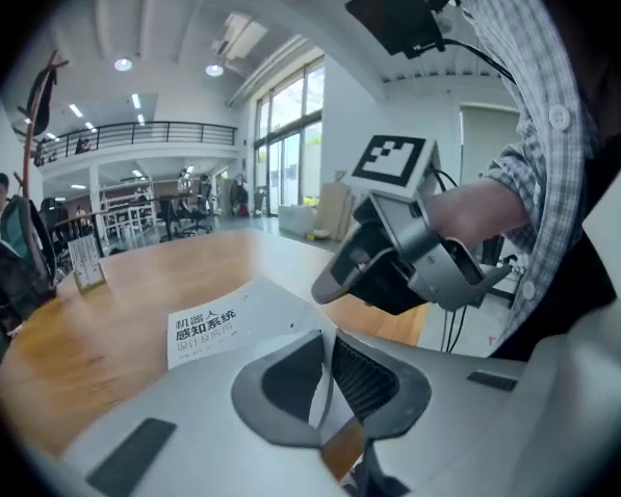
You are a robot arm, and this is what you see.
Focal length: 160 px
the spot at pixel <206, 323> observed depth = 0.20 m.
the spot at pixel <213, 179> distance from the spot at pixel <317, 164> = 4.23 m.
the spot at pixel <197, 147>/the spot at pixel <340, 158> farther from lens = The spot at pixel <197, 147>.
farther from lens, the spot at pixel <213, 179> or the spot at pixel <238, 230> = The spot at pixel <213, 179>.
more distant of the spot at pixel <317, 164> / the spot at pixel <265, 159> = The spot at pixel <265, 159>.
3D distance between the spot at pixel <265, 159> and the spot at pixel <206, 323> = 5.12 m.
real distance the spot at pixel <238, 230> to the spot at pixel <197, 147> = 5.48 m.
